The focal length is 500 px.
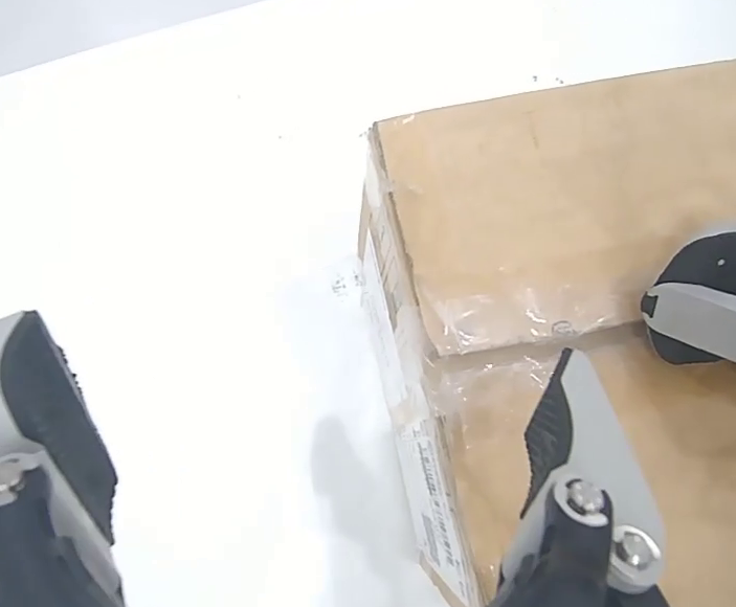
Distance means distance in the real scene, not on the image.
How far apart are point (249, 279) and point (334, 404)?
0.117 meters

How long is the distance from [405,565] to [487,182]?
26.0cm

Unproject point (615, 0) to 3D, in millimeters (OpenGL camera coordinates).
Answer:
(223, 274, -479)

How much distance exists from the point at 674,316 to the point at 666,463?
0.058 meters

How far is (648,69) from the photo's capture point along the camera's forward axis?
0.463m

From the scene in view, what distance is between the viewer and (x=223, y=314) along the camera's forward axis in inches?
14.85

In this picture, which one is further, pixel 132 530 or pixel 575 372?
pixel 132 530

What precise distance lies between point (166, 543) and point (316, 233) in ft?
0.843

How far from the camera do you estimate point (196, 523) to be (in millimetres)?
335

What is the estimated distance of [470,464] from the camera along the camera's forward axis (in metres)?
0.200

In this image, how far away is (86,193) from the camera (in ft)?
1.295

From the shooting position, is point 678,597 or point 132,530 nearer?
point 678,597

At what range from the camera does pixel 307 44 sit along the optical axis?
0.446m

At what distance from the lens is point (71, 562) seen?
6.5cm

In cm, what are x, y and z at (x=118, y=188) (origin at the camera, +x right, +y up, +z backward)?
(-20.7, 9.6, -39.8)

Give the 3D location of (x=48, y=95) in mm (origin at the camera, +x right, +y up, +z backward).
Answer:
(-284, 187, -417)

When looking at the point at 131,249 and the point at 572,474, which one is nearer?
the point at 572,474

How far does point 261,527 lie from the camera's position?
33.9 centimetres

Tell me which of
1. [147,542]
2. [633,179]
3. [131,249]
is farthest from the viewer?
[131,249]

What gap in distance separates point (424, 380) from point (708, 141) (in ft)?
0.582

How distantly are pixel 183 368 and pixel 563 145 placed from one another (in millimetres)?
285

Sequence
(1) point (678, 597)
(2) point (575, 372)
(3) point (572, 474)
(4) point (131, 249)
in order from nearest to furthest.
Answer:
(3) point (572, 474) < (2) point (575, 372) < (1) point (678, 597) < (4) point (131, 249)

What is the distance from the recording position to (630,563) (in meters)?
0.084
